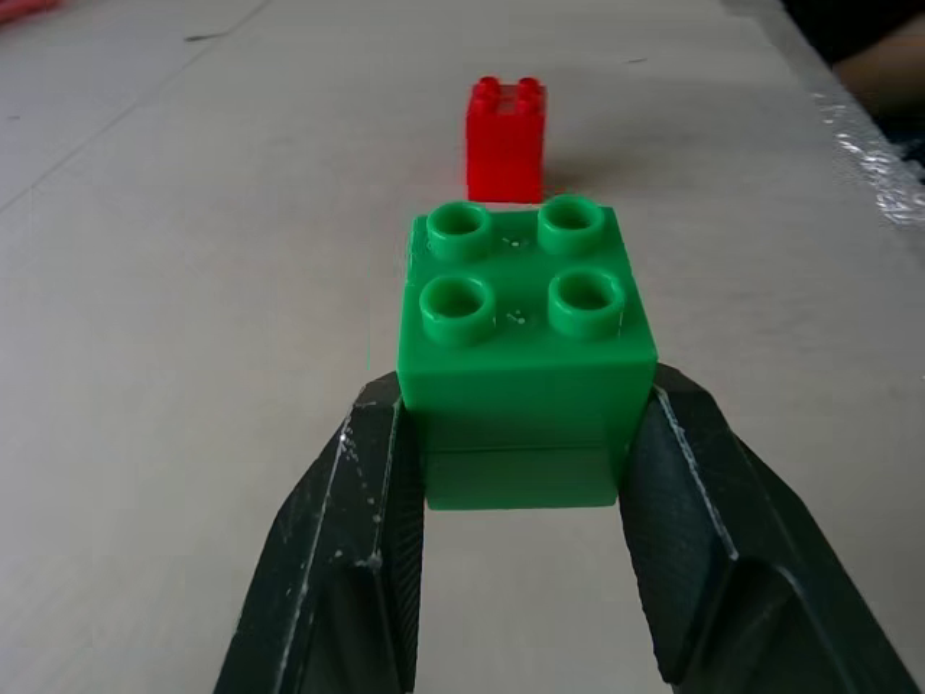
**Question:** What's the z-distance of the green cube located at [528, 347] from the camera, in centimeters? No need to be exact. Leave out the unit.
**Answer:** 7

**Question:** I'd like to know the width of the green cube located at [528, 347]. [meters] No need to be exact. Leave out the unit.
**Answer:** 0.03

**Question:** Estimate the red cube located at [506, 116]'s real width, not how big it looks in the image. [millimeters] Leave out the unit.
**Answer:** 30

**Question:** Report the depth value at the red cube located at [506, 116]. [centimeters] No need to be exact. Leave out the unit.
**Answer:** 22

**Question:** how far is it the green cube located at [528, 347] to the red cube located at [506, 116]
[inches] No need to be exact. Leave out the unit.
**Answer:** 7

